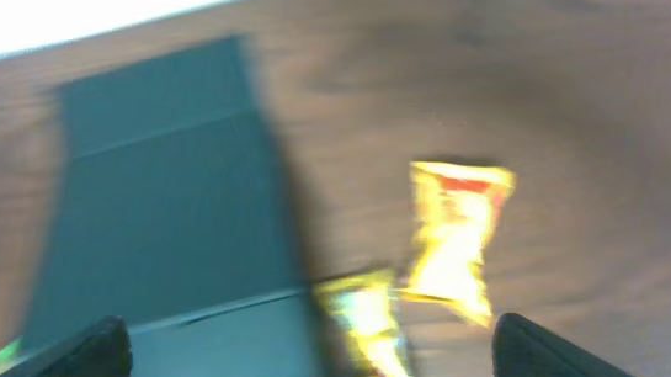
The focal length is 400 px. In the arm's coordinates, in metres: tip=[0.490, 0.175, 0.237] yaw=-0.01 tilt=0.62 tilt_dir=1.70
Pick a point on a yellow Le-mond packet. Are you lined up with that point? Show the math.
Yellow Le-mond packet: pixel (461, 191)
Where the gripper would land if lowered vertically: (335, 294)
Gap right in the picture ≈ 0.106 m
Gap up in the picture ≈ 0.086 m
Picture right, in the arm's axes = (cos(yaw), sin(yaw)) = (cos(-0.01), sin(-0.01)) = (1.000, -0.010)
Picture up, in the arm's axes = (-sin(yaw), cos(yaw)) = (0.010, 1.000)
Move = gap right * picture right + gap up * picture up = 0.106 * (1.000, -0.010) + 0.086 * (0.010, 1.000) = (0.107, 0.085) m
Target = tip + move = (0.490, 0.175) + (0.107, 0.085) = (0.597, 0.260) m
Distance to move = sqrt(0.107^2 + 0.085^2) = 0.137 m
Lined up (within 0.02 m)? 0.137 >= 0.02, so no
